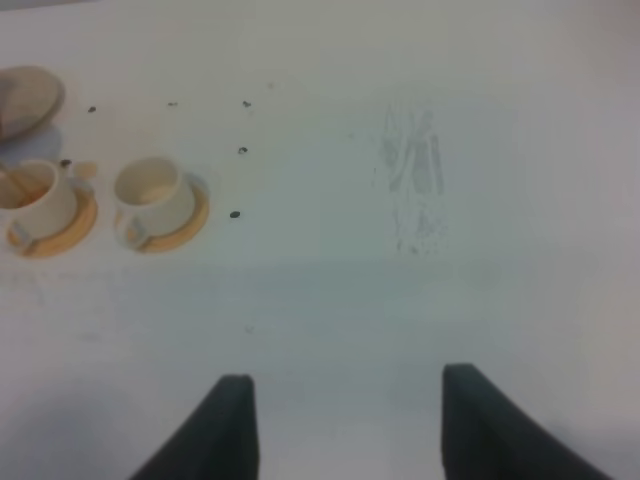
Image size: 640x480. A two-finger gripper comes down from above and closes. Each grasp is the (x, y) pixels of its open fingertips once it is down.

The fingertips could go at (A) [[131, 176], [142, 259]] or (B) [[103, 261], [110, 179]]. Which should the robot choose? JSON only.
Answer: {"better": "A", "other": "slips"}

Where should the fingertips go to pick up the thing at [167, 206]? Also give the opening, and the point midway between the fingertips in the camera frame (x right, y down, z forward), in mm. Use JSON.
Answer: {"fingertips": [[107, 230], [204, 186]], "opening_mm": 80, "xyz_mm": [-125, -28, 470]}

